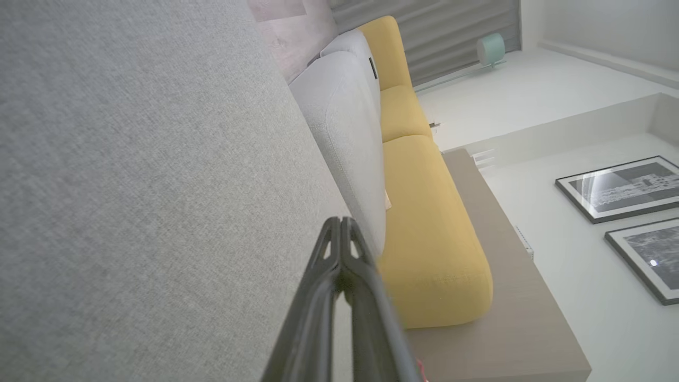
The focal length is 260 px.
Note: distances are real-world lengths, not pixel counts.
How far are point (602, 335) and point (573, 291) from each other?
8.42 inches

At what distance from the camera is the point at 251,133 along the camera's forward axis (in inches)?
9.32

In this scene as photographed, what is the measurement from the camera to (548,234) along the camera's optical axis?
4.623ft

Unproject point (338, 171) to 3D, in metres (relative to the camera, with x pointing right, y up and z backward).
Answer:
(-0.003, 0.081, -0.684)

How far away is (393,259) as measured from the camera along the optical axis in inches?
37.58

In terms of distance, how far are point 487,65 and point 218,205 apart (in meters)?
3.88

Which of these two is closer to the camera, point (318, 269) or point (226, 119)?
point (318, 269)

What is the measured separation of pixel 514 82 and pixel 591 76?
606 millimetres

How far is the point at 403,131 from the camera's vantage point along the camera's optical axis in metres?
1.77

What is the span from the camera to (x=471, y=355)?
0.89 metres

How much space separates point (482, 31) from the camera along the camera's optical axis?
121.96 inches

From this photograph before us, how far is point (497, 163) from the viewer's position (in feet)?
6.53

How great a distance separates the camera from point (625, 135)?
173.4cm

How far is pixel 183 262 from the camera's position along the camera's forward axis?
14.8 centimetres

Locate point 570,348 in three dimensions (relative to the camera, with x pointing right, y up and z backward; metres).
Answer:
(0.748, -0.473, -0.797)

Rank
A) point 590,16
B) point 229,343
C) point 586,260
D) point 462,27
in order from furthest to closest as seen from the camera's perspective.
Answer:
1. point 462,27
2. point 590,16
3. point 586,260
4. point 229,343

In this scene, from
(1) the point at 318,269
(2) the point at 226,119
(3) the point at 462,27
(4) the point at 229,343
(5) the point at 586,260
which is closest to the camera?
(1) the point at 318,269

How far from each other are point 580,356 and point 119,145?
1.20 meters

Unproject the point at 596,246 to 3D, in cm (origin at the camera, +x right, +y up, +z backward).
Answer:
(129.8, -22.6, -125.1)

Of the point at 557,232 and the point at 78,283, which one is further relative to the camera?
the point at 557,232

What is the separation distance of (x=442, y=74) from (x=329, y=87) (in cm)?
328.1

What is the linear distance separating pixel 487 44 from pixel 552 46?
72.1 centimetres

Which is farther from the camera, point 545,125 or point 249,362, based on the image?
point 545,125
